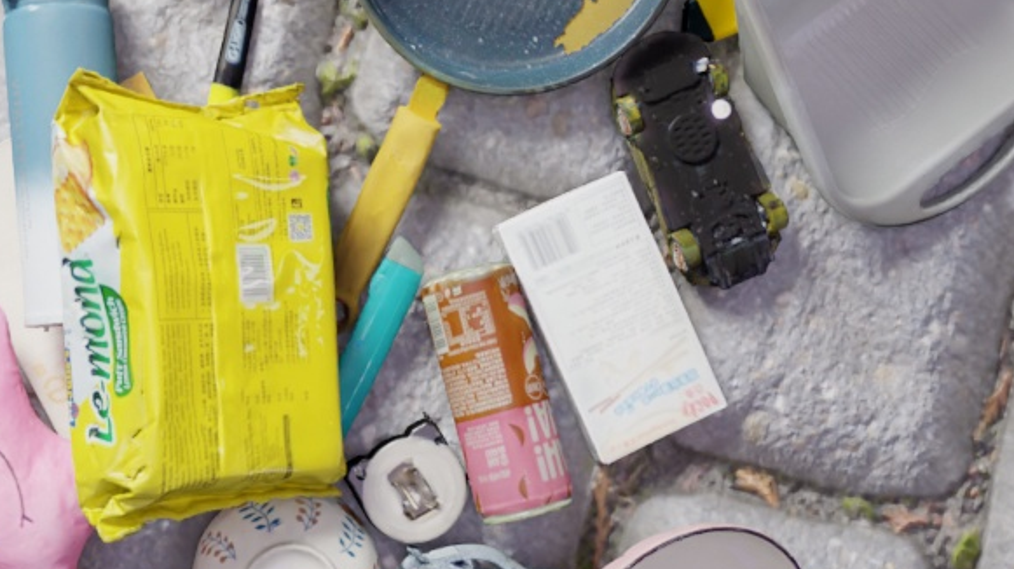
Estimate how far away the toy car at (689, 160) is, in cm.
95.4
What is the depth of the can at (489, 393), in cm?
93.2
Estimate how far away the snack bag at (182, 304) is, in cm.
87.5
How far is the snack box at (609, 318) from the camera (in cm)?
95.9
